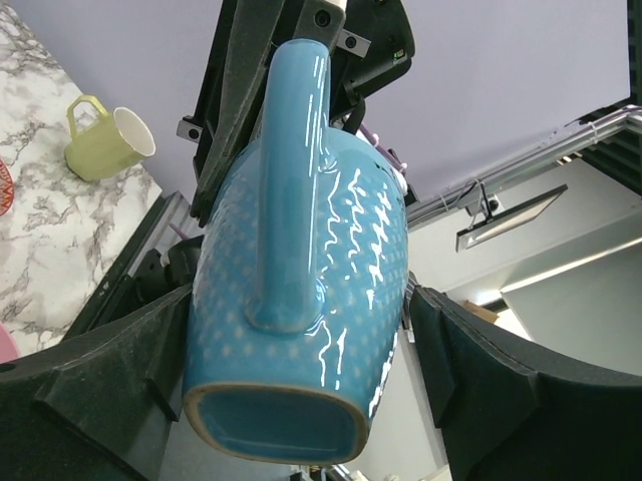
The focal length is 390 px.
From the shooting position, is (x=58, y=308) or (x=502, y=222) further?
(x=502, y=222)

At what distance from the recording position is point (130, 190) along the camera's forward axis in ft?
2.354

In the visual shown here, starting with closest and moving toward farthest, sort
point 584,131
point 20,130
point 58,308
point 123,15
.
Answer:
point 58,308
point 20,130
point 123,15
point 584,131

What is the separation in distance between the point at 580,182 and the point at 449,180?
9.606ft

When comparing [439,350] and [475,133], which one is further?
[475,133]

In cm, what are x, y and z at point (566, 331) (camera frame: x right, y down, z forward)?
(166.5, 59.1, 268.0)

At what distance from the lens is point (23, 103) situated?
1.866ft

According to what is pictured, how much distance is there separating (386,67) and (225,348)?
252mm

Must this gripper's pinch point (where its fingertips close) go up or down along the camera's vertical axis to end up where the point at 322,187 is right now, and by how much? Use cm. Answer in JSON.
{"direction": "up", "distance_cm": 3.7}

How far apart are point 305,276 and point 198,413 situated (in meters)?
0.047

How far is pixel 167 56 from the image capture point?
0.717m

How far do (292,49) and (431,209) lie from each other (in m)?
0.815

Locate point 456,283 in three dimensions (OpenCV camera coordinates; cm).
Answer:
(101.6, 28.9, 301.0)

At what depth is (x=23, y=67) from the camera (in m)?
0.600

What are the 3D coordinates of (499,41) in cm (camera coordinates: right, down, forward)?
(31.7, -37.1, 70.7)

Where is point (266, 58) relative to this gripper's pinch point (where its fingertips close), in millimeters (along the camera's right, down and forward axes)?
(-21, -107, 35)

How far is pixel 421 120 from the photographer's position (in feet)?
2.587

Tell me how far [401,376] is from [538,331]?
1015 mm

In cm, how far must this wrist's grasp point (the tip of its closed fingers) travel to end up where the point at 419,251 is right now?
321.8

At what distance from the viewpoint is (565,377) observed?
65mm

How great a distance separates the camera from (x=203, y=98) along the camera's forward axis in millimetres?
223

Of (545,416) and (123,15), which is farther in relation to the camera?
(123,15)

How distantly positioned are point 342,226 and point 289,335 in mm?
38

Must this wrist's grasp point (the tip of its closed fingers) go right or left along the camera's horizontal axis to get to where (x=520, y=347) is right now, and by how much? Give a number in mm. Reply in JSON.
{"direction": "right", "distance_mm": 50}

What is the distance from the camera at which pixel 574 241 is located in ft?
9.493

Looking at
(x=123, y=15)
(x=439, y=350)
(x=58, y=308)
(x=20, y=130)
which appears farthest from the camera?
(x=123, y=15)

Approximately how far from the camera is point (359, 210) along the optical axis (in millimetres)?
125
